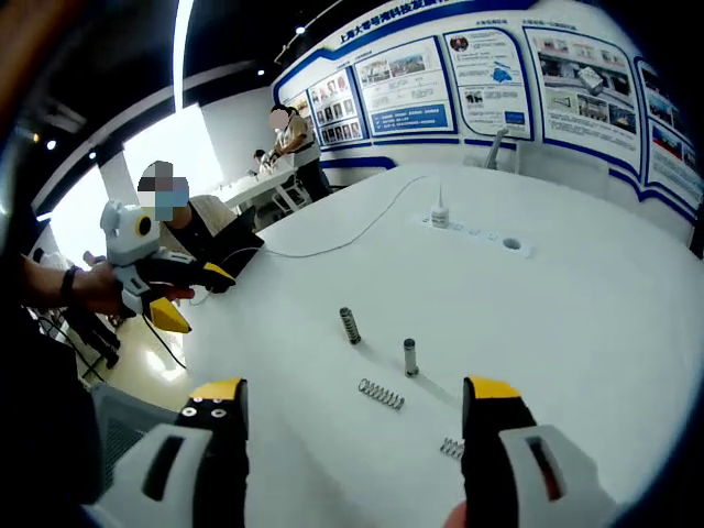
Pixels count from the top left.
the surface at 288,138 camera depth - 201.4cm
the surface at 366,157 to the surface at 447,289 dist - 300.1cm
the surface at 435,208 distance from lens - 46.7cm
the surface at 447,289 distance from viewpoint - 32.9cm
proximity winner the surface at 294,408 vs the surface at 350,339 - The surface at 294,408
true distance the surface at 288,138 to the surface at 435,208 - 216.2cm
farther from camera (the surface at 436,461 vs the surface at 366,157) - The surface at 366,157
